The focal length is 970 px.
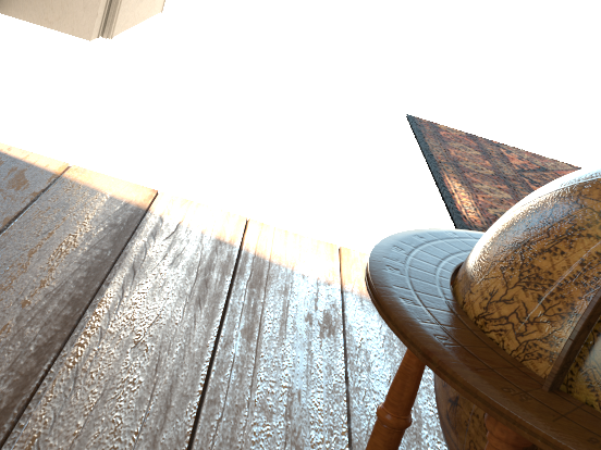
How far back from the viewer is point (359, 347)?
4097mm

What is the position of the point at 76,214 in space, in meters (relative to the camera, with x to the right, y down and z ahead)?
(-1.06, -0.05, 4.53)

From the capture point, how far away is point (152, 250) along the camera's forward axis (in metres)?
4.40

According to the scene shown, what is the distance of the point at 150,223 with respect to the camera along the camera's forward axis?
15.5 feet

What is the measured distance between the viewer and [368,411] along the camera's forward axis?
3.57 m

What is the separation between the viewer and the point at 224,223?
5074mm

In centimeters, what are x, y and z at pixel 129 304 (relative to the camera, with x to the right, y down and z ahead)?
(-67, 31, 378)

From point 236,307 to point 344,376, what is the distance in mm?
592

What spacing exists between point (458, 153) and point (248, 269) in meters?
4.77

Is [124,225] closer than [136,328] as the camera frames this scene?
No

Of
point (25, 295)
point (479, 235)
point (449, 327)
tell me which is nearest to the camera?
point (449, 327)

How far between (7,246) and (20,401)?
118 cm

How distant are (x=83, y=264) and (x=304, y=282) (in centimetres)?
112

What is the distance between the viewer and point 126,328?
3586mm

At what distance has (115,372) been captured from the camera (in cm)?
326

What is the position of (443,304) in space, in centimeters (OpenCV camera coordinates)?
(27, 15, 187)

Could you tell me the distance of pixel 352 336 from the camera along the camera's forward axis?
165 inches

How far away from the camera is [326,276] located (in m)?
4.80

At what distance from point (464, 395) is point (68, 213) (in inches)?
128

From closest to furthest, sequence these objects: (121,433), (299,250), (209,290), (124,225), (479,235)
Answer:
(479,235) < (121,433) < (209,290) < (124,225) < (299,250)

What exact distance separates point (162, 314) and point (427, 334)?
2.24 m

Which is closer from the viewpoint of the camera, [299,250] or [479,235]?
[479,235]
